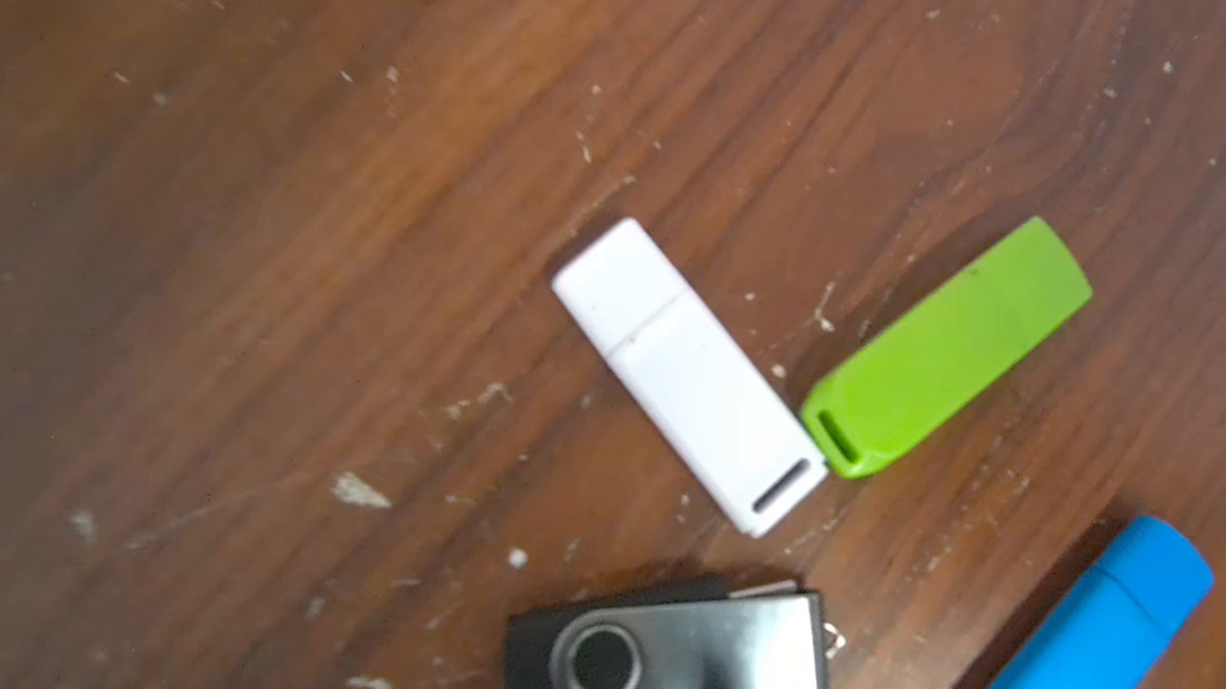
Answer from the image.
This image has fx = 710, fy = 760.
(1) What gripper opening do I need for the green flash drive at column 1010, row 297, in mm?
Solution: The real-world width of the green flash drive at column 1010, row 297 is close to 18 millimeters.
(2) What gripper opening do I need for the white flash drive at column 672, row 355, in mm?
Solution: From the image, the width of the white flash drive at column 672, row 355 is estimated at 19 millimeters.
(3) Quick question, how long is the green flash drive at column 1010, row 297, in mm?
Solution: Physically, the green flash drive at column 1010, row 297 is about 59 millimeters in length.
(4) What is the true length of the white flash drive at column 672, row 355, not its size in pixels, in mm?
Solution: The real-world length of the white flash drive at column 672, row 355 comes to approximately 54 millimeters.
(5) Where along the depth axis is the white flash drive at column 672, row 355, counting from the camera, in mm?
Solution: From the viewpoint of this photo, the white flash drive at column 672, row 355 is 123 millimeters away.
